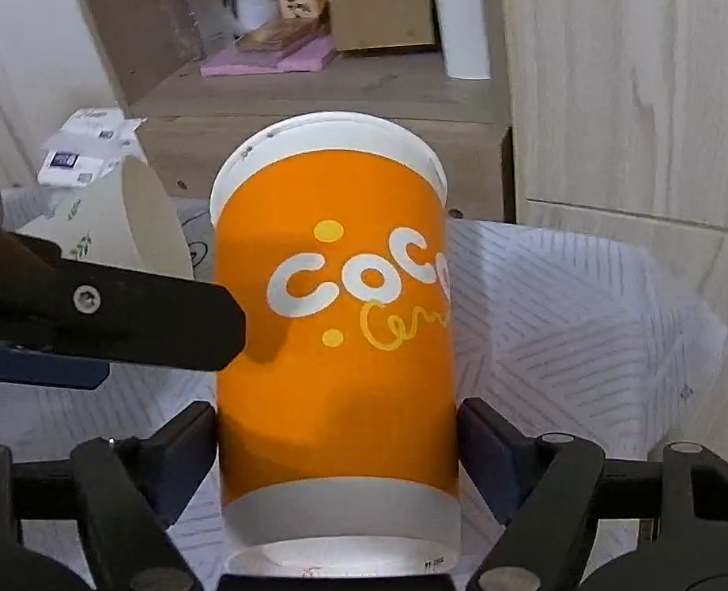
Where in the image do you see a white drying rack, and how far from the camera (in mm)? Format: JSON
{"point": null, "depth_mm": null}
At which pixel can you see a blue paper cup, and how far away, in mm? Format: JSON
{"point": null, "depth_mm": null}
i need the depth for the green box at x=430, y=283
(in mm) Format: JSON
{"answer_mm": null}
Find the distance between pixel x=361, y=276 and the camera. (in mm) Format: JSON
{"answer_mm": 140}
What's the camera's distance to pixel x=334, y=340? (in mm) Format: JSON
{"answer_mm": 129}
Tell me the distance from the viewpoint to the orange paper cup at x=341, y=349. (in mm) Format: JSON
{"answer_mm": 127}
